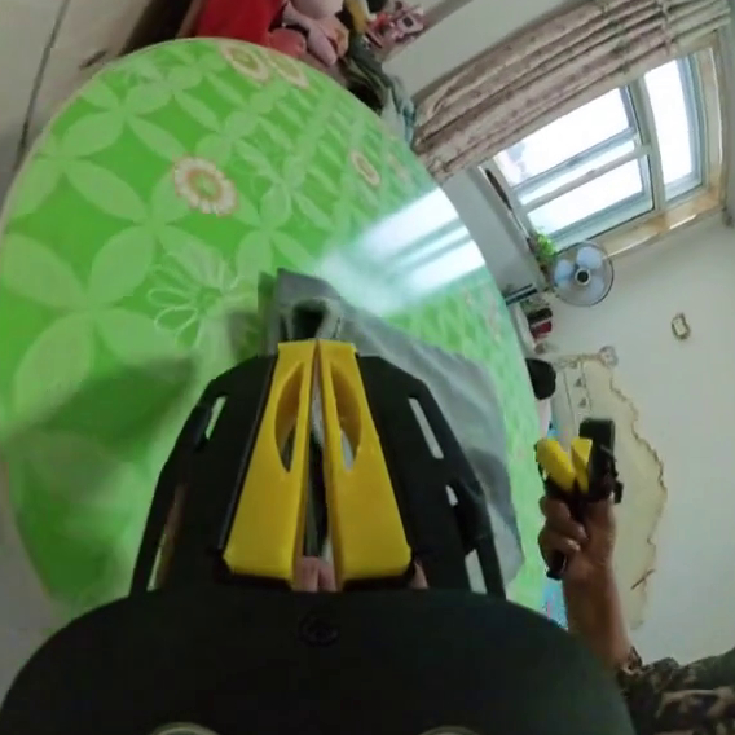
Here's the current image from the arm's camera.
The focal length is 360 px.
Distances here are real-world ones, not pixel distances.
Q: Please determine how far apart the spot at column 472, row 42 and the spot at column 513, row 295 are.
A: 199.5 centimeters
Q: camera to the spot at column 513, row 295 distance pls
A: 299.8 centimeters
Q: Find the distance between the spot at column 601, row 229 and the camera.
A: 292.6 centimeters
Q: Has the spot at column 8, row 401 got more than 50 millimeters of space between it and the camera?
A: yes
